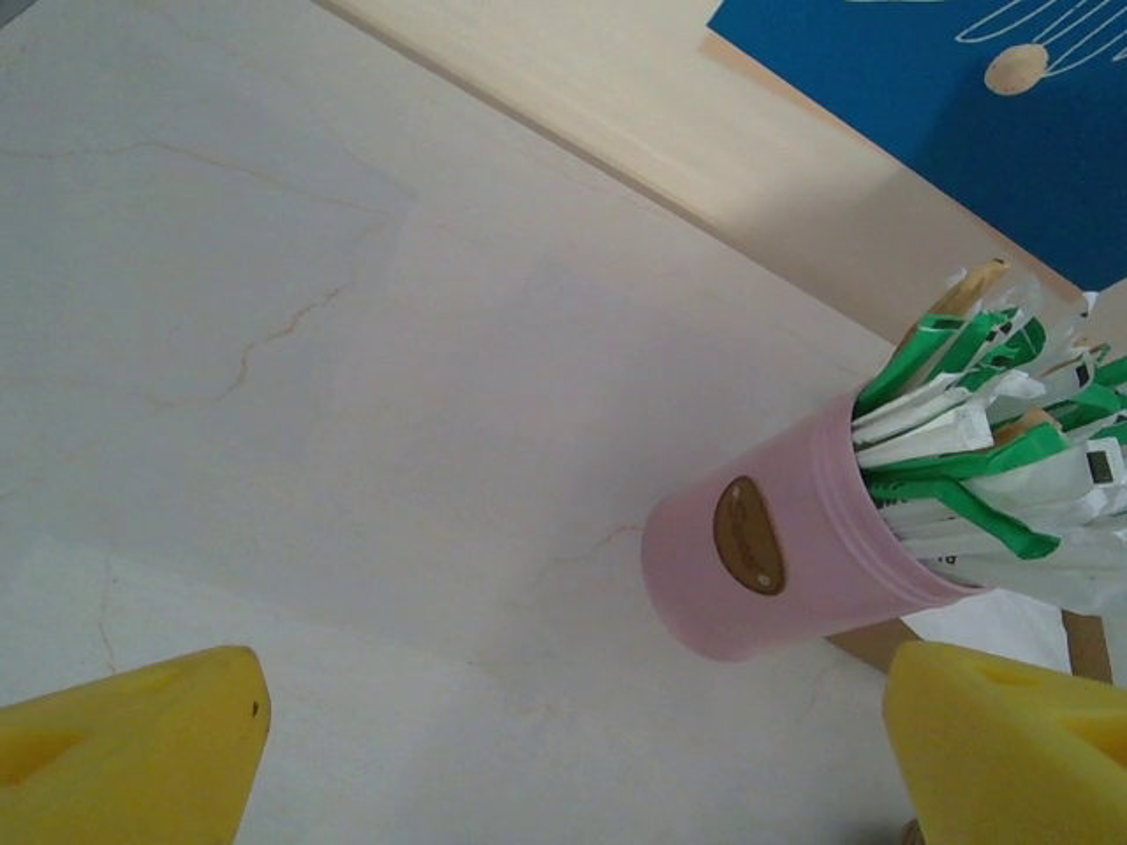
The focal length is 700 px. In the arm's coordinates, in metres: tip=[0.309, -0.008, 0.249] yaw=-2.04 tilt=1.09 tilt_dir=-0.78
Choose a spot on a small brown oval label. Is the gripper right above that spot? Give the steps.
Small brown oval label: pixel (749, 550)
Going straight down, the gripper lands at: (283, 792)
Offset right in the picture: about 0.177 m
Offset up in the picture: about 0.101 m
Picture right, in the arm's axes = (cos(yaw), sin(yaw)) = (cos(-2.04), sin(-2.04)) = (-0.452, -0.892)
Picture up, in the arm's axes = (-sin(yaw), cos(yaw)) = (0.892, -0.452)
Move = offset right * picture right + offset up * picture up = 0.177 * (-0.452, -0.892) + 0.101 * (0.892, -0.452) = (0.010, -0.204) m
Target = tip + move = (0.309, -0.008) + (0.010, -0.204) = (0.319, -0.212) m
Distance to move = sqrt(0.010^2 + (-0.204)^2) = 0.204 m
Lined up (within 0.02 m)? 0.204 >= 0.02, so no
